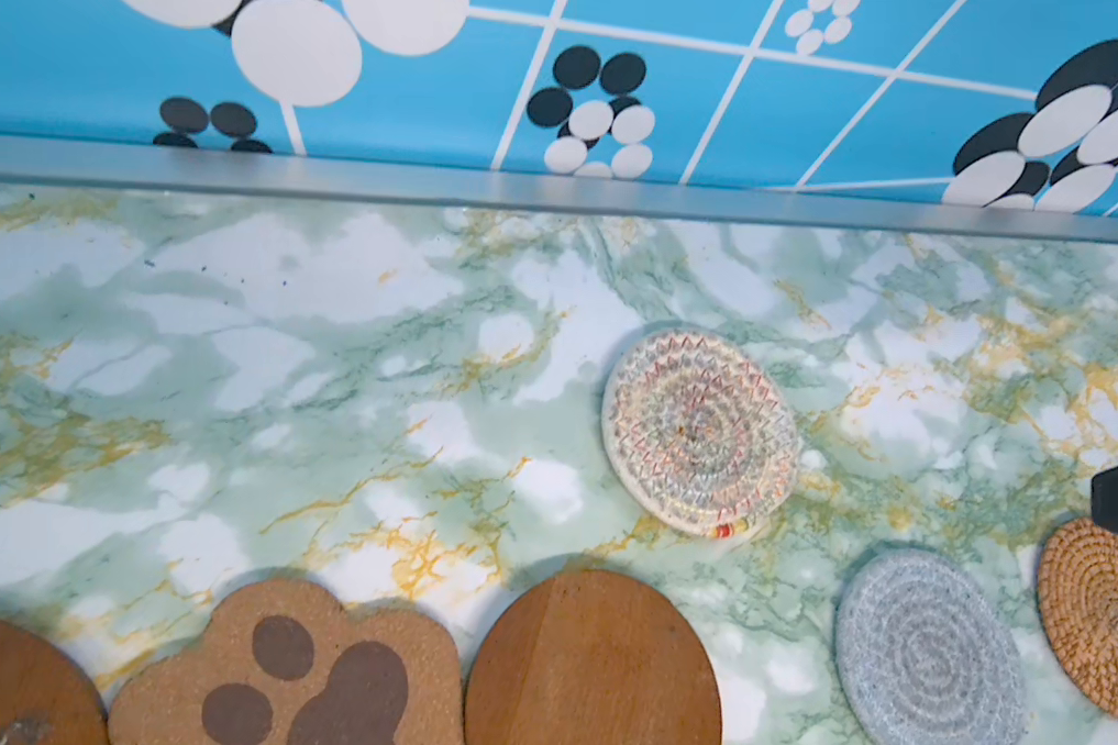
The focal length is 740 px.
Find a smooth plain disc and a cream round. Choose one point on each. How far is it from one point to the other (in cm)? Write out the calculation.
Smooth plain disc: at (594, 721), depth: about 30.1 cm
Cream round: at (703, 437), depth: about 37.0 cm
Offset across the image: about 12.4 cm
Depth offset = 37.0 - 30.1 = 6.9 cm
Total distance = sqrt(offset across the image^2 + depth offset^2) = sqrt(12.4^2 + 6.9^2) = 14.2 cm
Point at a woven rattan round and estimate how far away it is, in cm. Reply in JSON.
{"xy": [1117, 621], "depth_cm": 41.0}
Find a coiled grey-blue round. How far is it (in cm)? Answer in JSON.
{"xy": [930, 660], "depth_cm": 36.3}
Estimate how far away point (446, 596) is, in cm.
31.1
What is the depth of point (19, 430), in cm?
28.3
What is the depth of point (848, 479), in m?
0.396
